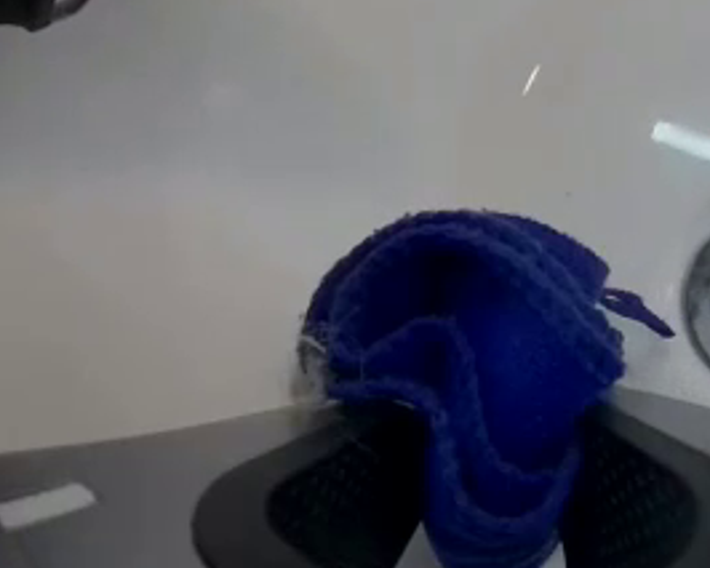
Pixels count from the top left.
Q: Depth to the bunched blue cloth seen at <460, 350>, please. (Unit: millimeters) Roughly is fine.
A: 89 millimeters
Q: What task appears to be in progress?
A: A gripper appears to be holding a blue cloth against or near a glossy surface, possibly to wipe it.
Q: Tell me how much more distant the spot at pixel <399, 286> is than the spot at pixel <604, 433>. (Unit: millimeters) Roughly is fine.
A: 25 millimeters
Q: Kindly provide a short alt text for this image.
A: A blue cloth gripped between two black fingers near a shiny pale surface.
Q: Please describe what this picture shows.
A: A bunched, deep blue cloth with a small hanging loop is held between two dark gripper fingers in front of a smooth, glossy, whitish surface with bright reflections.
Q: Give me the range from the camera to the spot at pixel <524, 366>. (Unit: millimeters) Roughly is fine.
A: 84 millimeters
